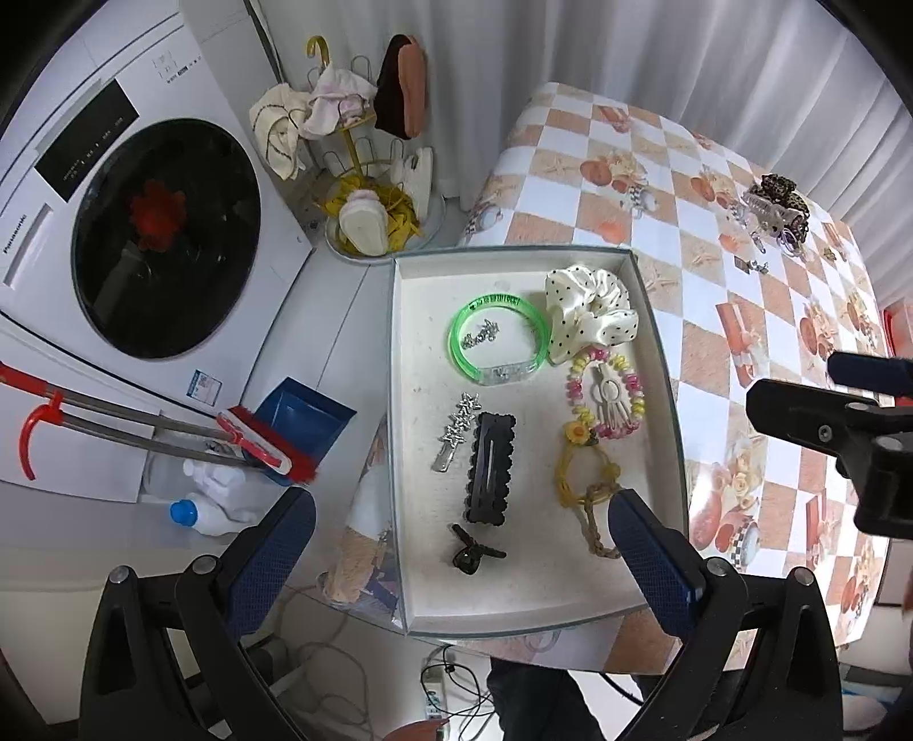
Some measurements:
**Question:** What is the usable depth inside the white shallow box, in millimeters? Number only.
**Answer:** 24

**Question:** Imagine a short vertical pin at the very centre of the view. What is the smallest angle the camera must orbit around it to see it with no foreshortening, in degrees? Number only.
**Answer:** 70

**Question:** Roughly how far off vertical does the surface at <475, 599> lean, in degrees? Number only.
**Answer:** 87

